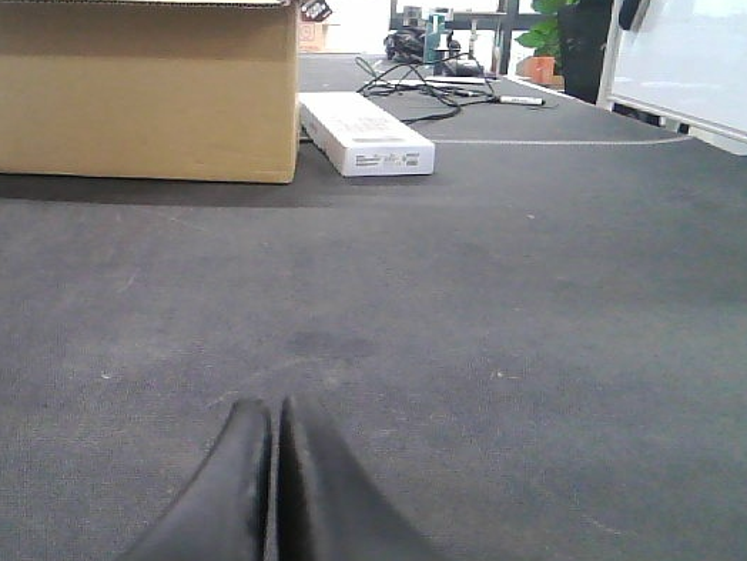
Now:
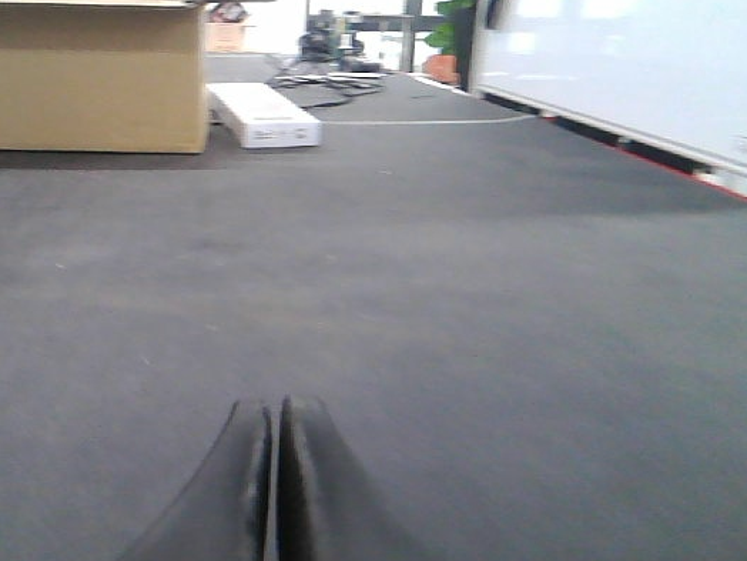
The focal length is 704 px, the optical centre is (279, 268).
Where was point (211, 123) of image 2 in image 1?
[299, 141]
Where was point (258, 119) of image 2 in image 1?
[360, 140]
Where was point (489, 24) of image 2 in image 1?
[629, 24]
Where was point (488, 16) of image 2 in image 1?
[626, 14]
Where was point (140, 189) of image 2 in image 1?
[218, 237]
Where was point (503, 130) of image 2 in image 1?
[662, 156]
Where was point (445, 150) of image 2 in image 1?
[598, 184]
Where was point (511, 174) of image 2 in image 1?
[704, 225]
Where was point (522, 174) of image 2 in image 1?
[720, 226]
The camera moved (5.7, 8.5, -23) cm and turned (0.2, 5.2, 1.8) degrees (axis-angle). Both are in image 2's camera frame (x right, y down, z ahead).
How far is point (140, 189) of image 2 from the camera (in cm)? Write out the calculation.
Match in image 1: (218, 237)
Lens distortion: small
Without the rotation = (218, 237) rotated by (-0.2, -5.2, -1.8) degrees = (152, 242)
Shift in y = 242 - 189 = 53 px
Pixels from centre = 242 - 268 = -26 px
Depth = (focal length * move down - pixels from centre * move ahead) / shift = (704 * 8.5 - (-26) * (-23)) / 53 = (5984 - 598) / 53 = 5386 / 53 = 101.6 cm
